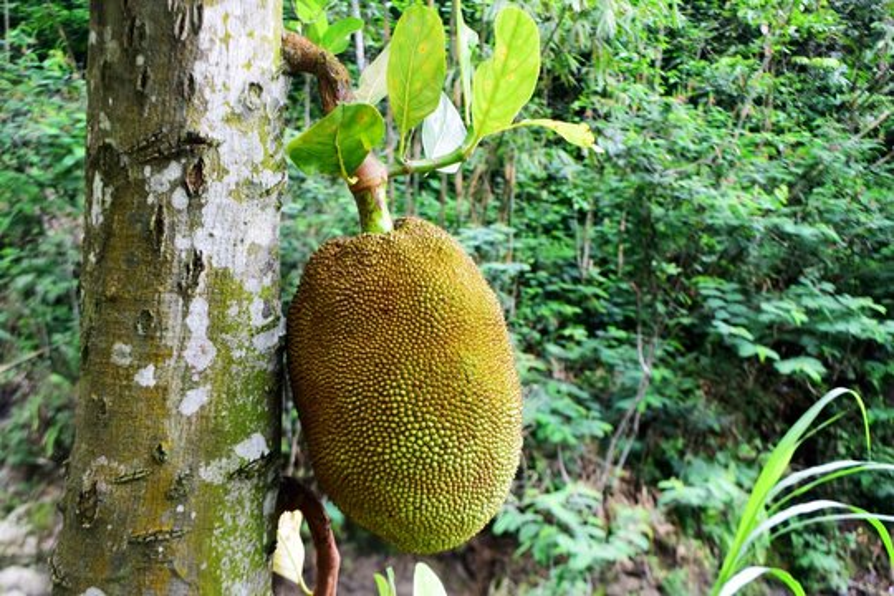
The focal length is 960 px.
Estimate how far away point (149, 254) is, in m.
0.853
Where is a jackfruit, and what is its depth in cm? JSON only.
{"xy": [406, 384], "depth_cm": 94.7}
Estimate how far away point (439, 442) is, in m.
0.948
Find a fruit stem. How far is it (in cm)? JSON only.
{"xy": [373, 196], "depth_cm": 102.0}
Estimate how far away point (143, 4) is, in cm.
84.3
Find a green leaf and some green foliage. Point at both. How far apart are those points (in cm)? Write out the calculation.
Green leaf: pixel (416, 67), depth ≈ 92.7 cm
Green foliage: pixel (505, 73), depth ≈ 93.3 cm
Difference across the image ≈ 8.7 cm
Depth difference = 93.3 - 92.7 = 0.6 cm
Straight-line distance = √(difference across the image² + depth difference²) = √(8.7² + 0.6²) = 8.7 cm
